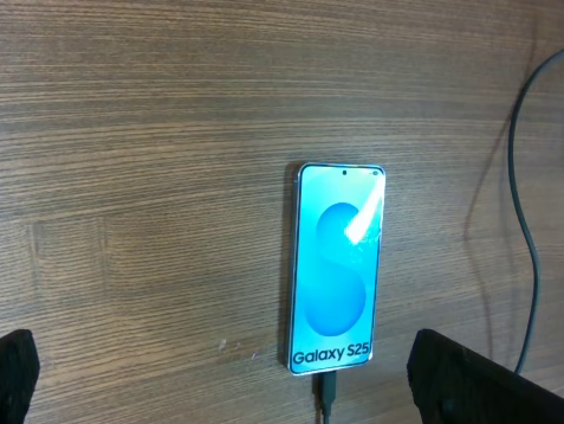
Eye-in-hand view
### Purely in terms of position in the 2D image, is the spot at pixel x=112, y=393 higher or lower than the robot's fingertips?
lower

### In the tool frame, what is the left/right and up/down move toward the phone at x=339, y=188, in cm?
7.7 right; 2.6 down

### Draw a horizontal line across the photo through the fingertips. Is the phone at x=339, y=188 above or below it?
above

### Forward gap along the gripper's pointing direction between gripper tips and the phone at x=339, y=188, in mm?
170

